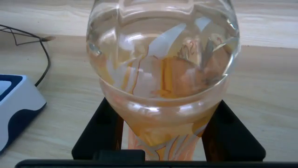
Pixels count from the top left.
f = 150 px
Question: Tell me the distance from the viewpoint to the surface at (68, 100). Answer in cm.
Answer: 29.4 cm.

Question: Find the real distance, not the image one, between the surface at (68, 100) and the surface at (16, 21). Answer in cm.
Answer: 51.4 cm.

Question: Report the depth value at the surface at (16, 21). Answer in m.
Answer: 0.567 m.

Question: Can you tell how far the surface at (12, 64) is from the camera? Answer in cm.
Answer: 41.3 cm.

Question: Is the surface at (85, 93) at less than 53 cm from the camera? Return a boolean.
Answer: True

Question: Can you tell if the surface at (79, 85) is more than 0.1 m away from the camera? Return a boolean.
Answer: True

